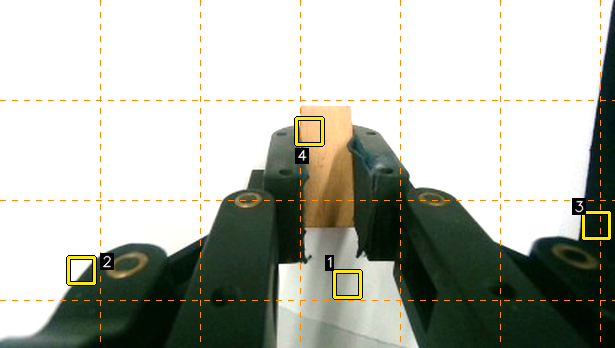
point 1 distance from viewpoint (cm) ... 10.8
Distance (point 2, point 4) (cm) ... 9.1
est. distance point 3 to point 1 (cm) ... 9.1
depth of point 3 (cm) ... 11.1
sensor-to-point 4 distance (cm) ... 9.4
